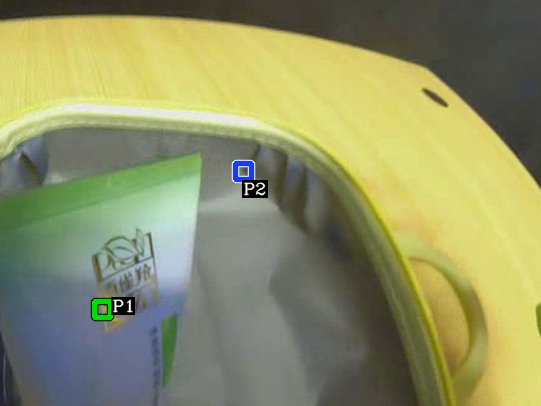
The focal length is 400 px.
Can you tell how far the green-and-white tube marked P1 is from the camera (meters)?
0.070 meters.
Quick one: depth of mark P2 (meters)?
0.277 meters.
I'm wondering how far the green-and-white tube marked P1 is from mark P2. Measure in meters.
0.213 meters.
